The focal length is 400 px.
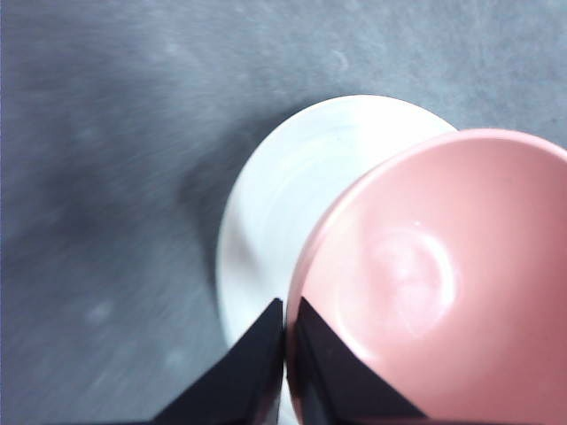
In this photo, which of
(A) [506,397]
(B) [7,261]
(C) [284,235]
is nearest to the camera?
(A) [506,397]

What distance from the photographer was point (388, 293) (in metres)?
0.167

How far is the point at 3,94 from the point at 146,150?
0.239ft

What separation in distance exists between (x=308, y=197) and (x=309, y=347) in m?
0.157

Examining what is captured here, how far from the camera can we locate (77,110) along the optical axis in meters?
0.213

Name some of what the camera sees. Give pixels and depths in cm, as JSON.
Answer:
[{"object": "white plate", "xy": [292, 196], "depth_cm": 23.7}, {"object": "red bowl", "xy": [444, 283], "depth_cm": 17.1}]

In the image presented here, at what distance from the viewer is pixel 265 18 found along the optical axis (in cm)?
26.4

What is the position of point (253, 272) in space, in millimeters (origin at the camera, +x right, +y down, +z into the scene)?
(-20, 32, 217)

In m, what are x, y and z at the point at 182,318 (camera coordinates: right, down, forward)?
(-0.056, 0.055, 0.210)

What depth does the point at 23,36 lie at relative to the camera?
0.211 metres

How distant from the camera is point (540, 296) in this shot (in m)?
0.157

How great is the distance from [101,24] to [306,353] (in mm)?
221

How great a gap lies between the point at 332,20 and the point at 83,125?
0.178 meters

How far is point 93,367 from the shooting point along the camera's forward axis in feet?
0.630

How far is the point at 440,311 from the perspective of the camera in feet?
0.558

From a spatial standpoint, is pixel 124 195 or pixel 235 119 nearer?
pixel 124 195

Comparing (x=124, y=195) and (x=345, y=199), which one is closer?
(x=345, y=199)

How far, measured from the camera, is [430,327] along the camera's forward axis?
0.551 ft
